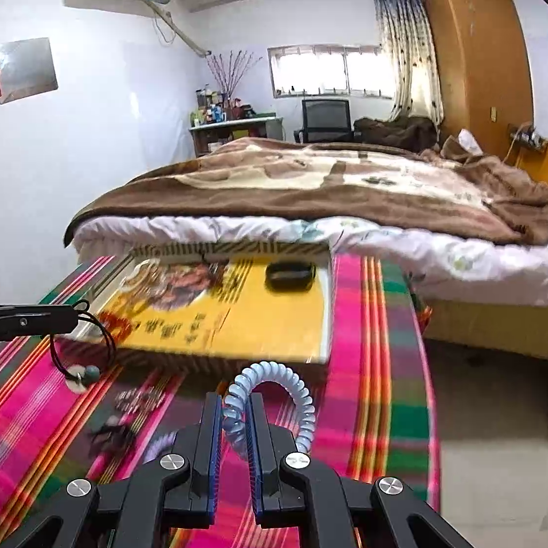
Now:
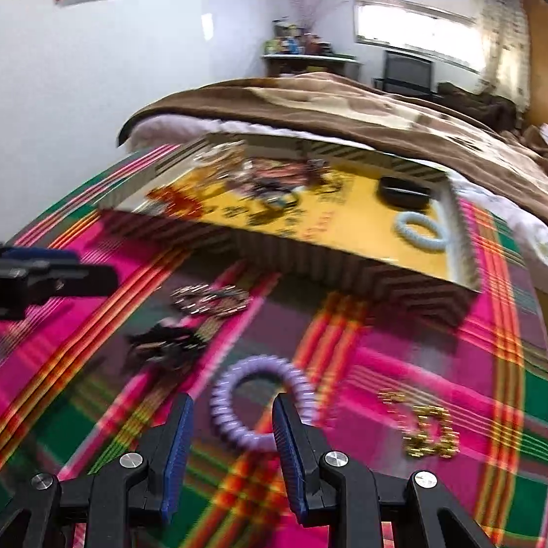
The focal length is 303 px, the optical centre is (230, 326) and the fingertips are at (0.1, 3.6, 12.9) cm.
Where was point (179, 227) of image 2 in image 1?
[112, 350]
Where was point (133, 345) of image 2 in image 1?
[93, 438]
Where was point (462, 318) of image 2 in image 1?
[326, 379]
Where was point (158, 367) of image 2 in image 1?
[110, 450]
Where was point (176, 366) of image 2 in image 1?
[121, 447]
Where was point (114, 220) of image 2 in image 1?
[66, 345]
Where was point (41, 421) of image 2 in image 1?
[41, 493]
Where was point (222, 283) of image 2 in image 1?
[146, 386]
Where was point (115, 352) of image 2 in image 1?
[82, 444]
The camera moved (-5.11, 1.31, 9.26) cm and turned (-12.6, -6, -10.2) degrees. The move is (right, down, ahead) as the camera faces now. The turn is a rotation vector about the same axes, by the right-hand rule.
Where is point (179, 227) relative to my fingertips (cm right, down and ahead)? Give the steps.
In image 1: (112, 350)
Lens distortion: too large to triangulate
Estimated depth ≈ 22.0 cm
Right of the camera ≈ -3.9 cm
Down from the camera ≈ -7.5 cm
From the fingertips = (right, down, depth) − fingertips = (-3.9, -7.5, 22.0) − (0.1, 3.6, 12.9) = (-4.0, -11.1, 9.1) cm
Between the fingers? no
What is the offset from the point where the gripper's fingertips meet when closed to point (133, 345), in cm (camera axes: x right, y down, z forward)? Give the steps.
In image 1: (93, 438)
Lens distortion: too large to triangulate
Estimated depth ≈ 16.6 cm
Right of the camera ≈ -5.5 cm
Down from the camera ≈ 1.1 cm
From the fingertips = (right, down, depth) − fingertips = (-5.5, 1.1, 16.6) − (0.1, 3.6, 12.9) = (-5.6, -2.5, 3.7) cm
Between the fingers? no
